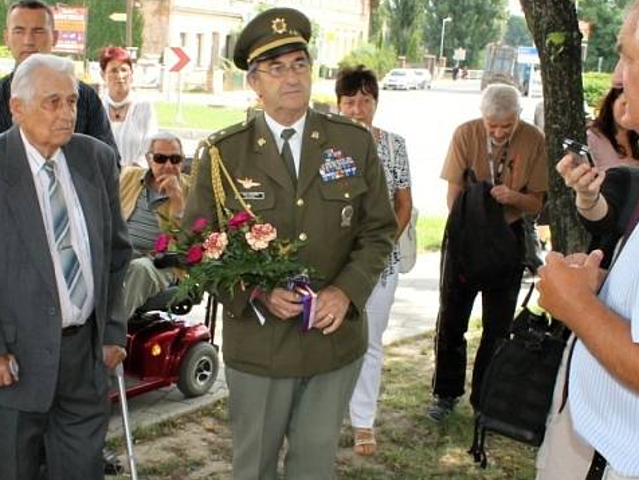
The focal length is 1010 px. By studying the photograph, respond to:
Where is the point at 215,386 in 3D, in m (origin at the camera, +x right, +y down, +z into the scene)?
(-0.72, 1.02, 6.96)

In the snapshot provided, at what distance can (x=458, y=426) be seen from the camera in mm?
6293

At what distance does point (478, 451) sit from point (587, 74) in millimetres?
54805

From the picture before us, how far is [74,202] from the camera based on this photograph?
388cm

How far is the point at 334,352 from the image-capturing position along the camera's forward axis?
3.96 metres

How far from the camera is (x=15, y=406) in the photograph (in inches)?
148

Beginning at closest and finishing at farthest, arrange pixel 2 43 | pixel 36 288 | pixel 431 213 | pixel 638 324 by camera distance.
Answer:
1. pixel 638 324
2. pixel 36 288
3. pixel 431 213
4. pixel 2 43

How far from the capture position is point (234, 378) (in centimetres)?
399

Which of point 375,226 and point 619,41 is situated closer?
point 619,41

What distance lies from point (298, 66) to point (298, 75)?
0.12ft

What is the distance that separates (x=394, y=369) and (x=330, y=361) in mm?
3665

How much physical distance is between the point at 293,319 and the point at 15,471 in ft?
4.07

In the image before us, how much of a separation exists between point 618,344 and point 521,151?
4.03 m

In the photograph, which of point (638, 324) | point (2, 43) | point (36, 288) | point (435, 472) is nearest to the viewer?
point (638, 324)

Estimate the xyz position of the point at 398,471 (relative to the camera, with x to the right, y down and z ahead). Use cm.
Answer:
(43, 127, 554)

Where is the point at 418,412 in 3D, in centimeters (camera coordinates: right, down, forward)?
(64, 112, 656)

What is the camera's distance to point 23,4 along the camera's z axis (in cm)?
538

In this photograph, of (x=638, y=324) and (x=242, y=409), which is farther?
(x=242, y=409)

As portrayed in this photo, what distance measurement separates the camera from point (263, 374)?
153 inches

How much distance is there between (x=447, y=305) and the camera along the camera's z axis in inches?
248

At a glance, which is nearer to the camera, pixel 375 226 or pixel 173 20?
pixel 375 226

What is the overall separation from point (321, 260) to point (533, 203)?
96.0 inches

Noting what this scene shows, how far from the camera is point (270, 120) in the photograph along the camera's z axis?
4.01 m
